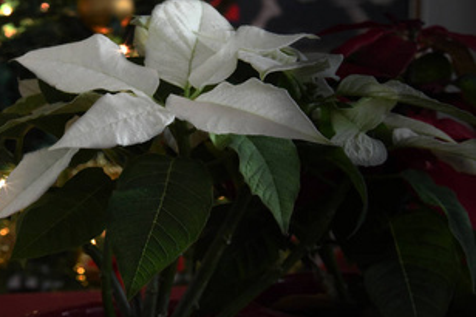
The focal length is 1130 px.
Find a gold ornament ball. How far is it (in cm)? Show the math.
Location: (105, 6)
Endpoints: (78, 11), (132, 0)
Apparent size = √((132 − 78)² + (11 − 0)²) = 55 px
Physical size ≈ 6.6 cm
Depth = focal length × physical size ÷ apparent size = 1130 × 6.6 ÷ 55 = 135.6 cm
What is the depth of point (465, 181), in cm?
53.1
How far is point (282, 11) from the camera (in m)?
1.972
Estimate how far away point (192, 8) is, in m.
0.508
